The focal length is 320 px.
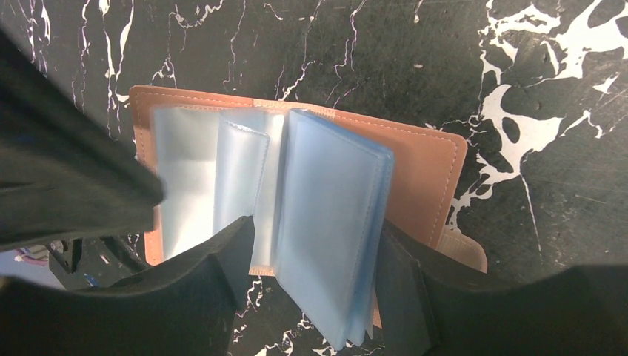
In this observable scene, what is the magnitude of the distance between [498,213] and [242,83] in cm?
14.0

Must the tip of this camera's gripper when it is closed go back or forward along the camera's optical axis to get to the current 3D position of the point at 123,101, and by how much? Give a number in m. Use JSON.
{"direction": "forward", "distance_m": 0.085}

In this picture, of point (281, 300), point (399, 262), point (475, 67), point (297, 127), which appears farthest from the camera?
point (281, 300)

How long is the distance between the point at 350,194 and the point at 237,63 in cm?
10.4

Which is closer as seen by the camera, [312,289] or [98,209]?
[98,209]

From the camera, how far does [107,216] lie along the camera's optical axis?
0.358 feet

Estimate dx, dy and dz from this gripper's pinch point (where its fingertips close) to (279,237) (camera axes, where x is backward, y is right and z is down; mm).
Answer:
(-17, -16, 10)

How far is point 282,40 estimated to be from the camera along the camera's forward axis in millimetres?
157

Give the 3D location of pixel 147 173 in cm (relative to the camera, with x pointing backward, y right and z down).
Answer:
(-12.2, -6.4, -0.3)

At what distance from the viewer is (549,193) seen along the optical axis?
0.12m

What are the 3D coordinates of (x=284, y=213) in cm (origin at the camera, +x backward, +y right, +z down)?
(-15.9, -1.5, 1.6)

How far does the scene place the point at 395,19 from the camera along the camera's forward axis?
0.13 metres

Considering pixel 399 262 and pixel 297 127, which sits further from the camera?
pixel 297 127

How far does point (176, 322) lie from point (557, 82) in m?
0.14

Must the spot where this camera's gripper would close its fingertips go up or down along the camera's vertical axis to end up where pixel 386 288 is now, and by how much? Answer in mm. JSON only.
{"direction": "down", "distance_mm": 18}

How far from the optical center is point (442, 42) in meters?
0.12

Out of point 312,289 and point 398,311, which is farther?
point 312,289

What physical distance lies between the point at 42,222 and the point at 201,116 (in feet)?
0.22

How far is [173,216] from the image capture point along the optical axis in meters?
0.16

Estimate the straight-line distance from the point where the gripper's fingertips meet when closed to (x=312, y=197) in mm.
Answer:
16

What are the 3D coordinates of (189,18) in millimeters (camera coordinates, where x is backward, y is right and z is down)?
(-183, -71, -93)

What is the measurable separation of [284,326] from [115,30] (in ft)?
0.76

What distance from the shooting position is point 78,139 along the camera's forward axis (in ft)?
0.34

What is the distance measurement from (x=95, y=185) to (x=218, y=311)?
5.5 centimetres

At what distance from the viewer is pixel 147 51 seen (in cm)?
20.8

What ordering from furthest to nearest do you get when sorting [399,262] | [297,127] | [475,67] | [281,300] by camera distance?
1. [281,300]
2. [297,127]
3. [475,67]
4. [399,262]

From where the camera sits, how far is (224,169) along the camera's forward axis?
5.48 inches
